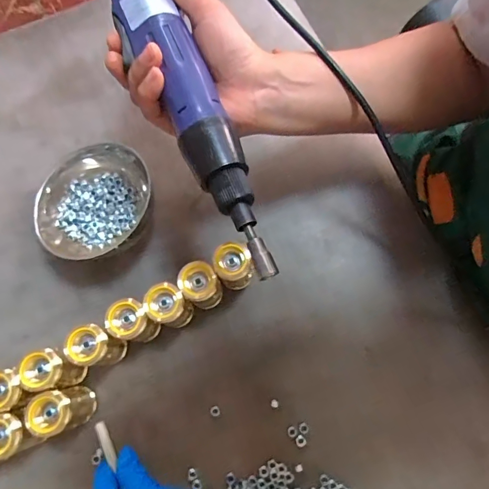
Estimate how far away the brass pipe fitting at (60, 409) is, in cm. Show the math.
Edge pixels: (24, 423), (95, 396)
Real span: about 6.1 cm
Span in the image = sqrt((95 - 24)^2 + (423 - 396)^2) = 76 px
Focal length: about 400 px
Depth = focal length * real span / span in the image = 400 * 6.1 / 76 = 32.1 cm
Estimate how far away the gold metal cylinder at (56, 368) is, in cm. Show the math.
Edge pixels: (19, 380), (87, 367)
Real span: about 5.7 cm
Span in the image = sqrt((87 - 19)^2 + (380 - 367)^2) = 69 px
Depth = focal length * real span / span in the image = 400 * 5.7 / 69 = 33.0 cm
